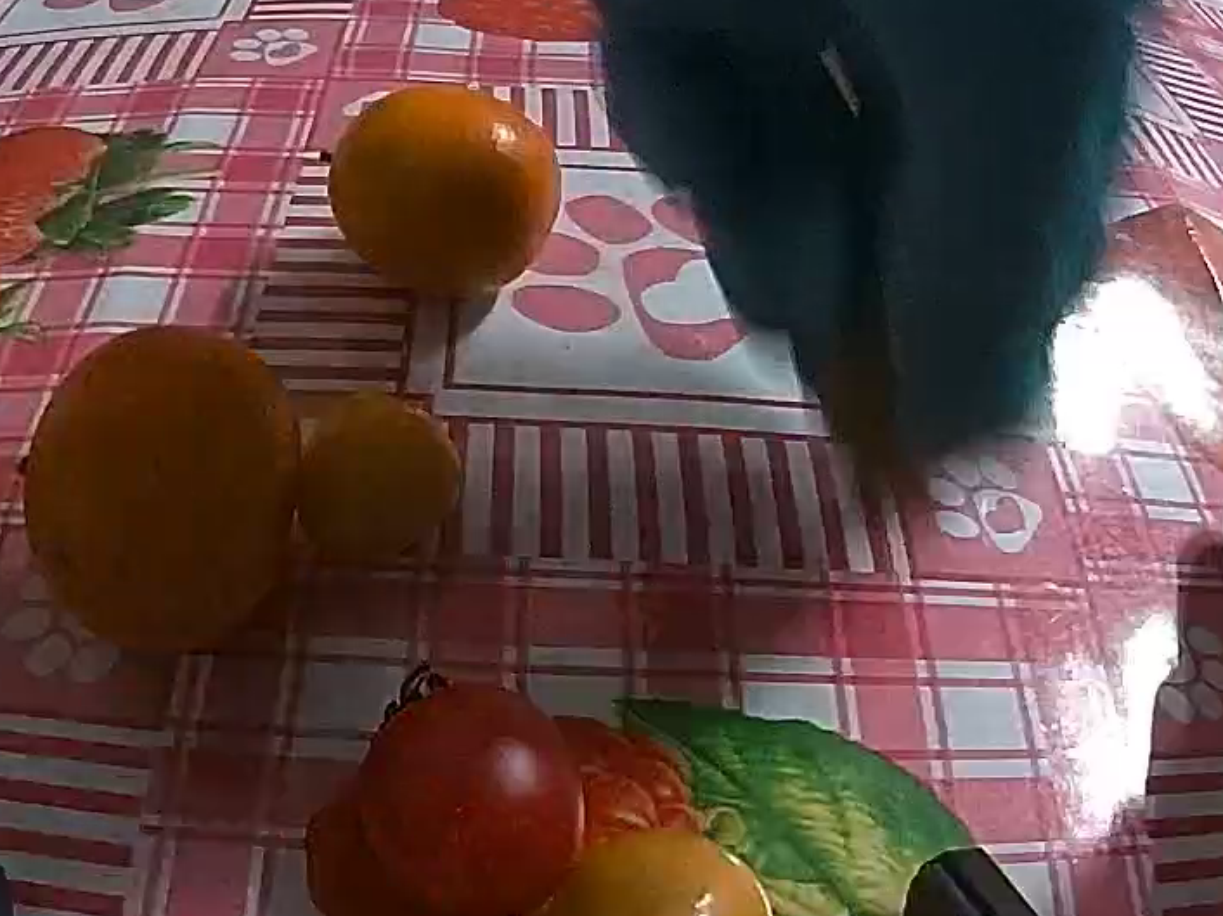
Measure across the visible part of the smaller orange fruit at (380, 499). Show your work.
Actual span ≈ 2.2 cm
Edge pixels: (380, 393), (380, 567)
Span in pixels = 567 − 393 = 174 px
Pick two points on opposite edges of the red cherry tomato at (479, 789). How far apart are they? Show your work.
Actual span ≈ 2.4 cm
Edge pixels: (407, 899), (536, 706)
Span in pixels = √((536 − 407)² + (899 − 706)²) = 232 px
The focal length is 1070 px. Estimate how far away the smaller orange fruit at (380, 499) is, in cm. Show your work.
Distance from the camera = focal length × actual span / span in pixels = 1070 × 2.2 / 174 = 13.5 cm
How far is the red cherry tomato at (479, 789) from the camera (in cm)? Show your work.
Distance from the camera = focal length × actual span / span in pixels = 1070 × 2.4 / 232 = 11.1 cm
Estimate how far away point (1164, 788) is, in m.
0.119
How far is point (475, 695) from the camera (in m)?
0.110
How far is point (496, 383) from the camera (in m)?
0.160
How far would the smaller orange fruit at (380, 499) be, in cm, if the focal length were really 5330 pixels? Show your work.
Distance from the camera = focal length × actual span / span in pixels = 5330 × 2.2 / 174 = 67.4 cm
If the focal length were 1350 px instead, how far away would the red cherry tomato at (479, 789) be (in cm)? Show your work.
Distance from the camera = focal length × actual span / span in pixels = 1350 × 2.4 / 232 = 14.0 cm
